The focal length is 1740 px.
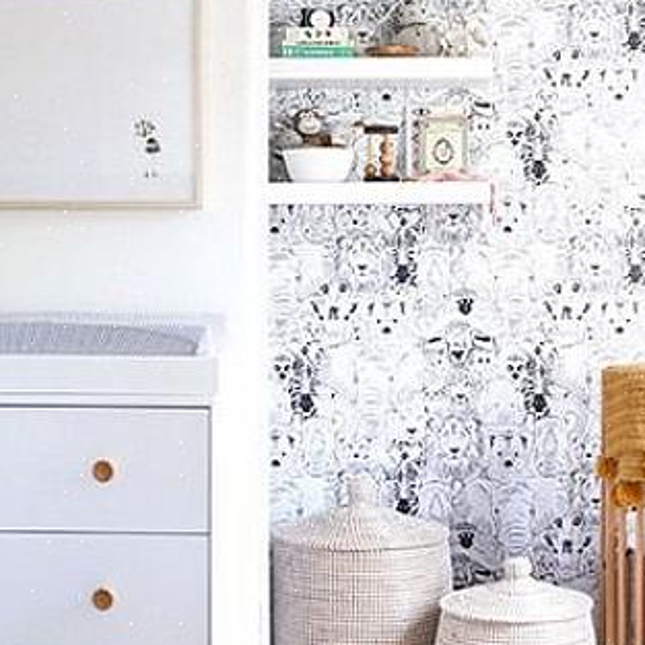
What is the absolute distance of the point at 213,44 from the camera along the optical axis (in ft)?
12.0

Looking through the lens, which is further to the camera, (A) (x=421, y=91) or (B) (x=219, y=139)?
(A) (x=421, y=91)

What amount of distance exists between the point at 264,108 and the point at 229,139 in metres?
0.14

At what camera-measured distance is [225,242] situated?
368 centimetres

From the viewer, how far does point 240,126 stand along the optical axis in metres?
3.67

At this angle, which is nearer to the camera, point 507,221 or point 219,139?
point 219,139

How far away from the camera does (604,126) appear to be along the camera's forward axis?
4.47m

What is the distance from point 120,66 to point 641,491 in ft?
4.74

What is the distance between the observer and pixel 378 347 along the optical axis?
4.55 m

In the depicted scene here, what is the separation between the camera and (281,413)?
4580 millimetres

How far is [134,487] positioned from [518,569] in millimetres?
1167

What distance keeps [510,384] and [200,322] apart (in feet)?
3.91

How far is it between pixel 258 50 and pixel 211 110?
17cm

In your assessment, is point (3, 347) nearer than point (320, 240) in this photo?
Yes

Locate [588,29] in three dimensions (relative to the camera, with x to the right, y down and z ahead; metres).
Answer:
(0.69, -0.76, 4.47)

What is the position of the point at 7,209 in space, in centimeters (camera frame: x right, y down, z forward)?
(-66, -24, 370)

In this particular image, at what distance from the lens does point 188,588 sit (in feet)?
10.5

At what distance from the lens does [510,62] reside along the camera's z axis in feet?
14.7

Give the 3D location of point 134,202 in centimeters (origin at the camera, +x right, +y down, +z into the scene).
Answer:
(-39, -25, 366)

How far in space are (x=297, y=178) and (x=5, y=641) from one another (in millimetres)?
1519

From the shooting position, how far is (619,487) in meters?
3.80
